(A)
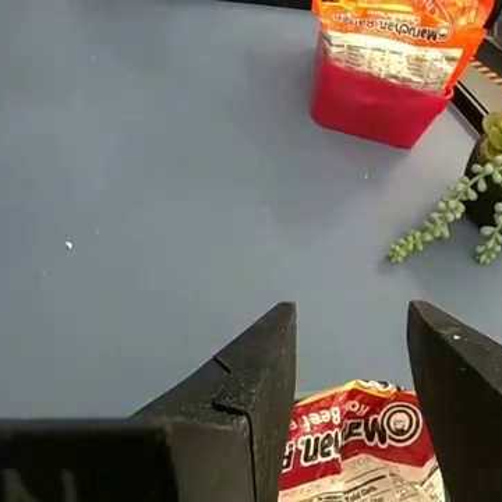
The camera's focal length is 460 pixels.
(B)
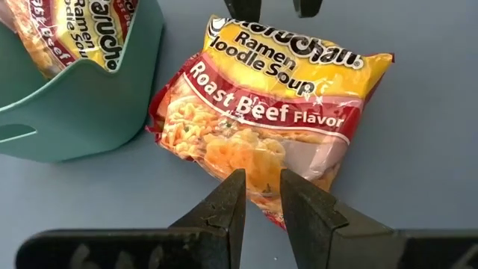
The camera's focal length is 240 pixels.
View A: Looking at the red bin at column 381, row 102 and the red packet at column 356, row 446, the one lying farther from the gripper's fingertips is the red bin.
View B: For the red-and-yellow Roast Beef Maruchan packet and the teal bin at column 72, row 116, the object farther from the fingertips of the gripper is the teal bin.
